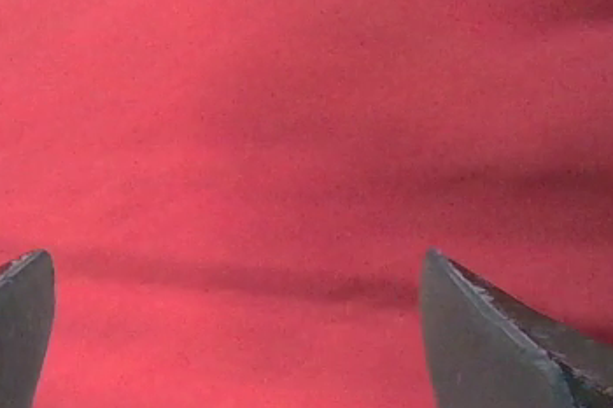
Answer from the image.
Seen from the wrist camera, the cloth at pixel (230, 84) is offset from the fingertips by 0.3cm left.
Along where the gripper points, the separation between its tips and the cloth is 6.8cm.
